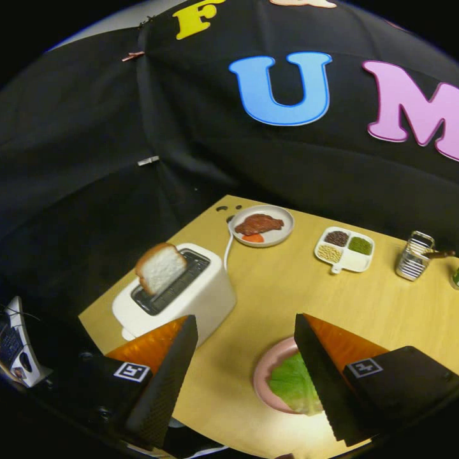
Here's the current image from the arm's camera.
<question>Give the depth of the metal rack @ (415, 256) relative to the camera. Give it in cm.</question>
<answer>approx. 39.7 centimeters</answer>
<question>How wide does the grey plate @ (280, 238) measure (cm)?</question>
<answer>approx. 20.9 centimeters</answer>
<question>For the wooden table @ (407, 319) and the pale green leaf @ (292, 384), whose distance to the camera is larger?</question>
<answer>the wooden table</answer>
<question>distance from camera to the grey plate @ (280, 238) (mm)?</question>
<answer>approx. 583 millimeters</answer>
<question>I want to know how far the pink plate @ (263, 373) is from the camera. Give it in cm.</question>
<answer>approx. 29.9 centimeters</answer>
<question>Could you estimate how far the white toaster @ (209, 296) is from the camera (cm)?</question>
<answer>approx. 33.8 centimeters</answer>
